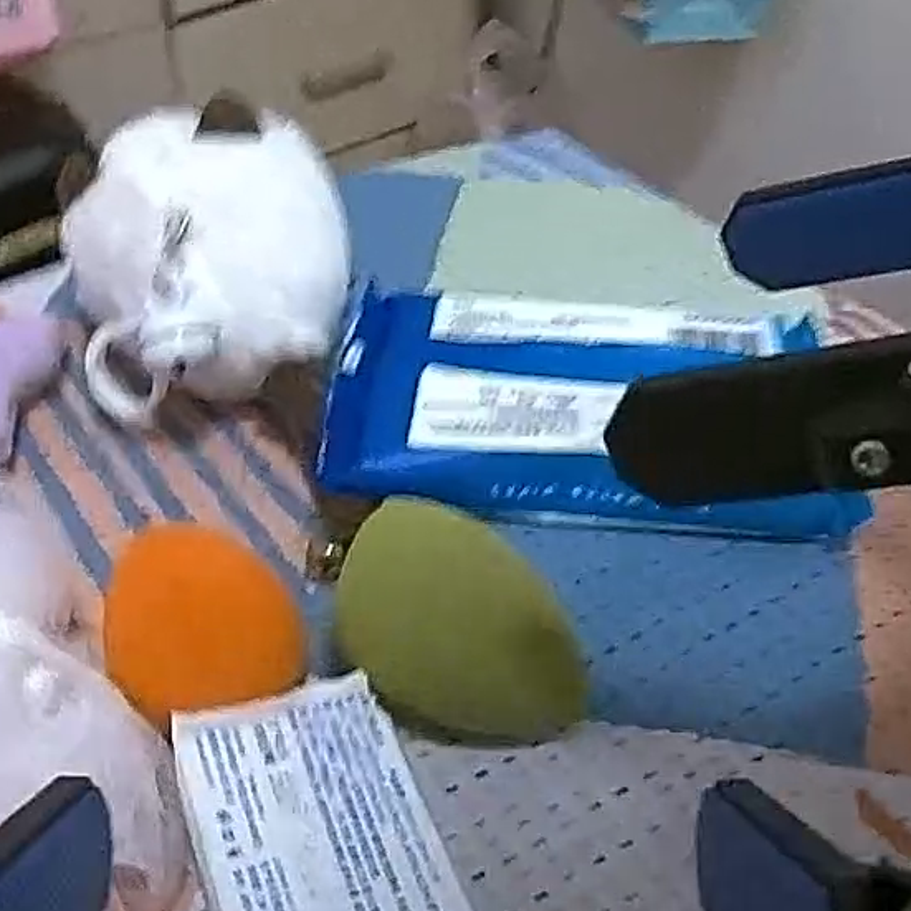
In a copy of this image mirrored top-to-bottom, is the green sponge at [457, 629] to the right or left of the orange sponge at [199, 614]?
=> Right.
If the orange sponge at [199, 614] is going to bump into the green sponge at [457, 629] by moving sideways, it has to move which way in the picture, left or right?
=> Right.
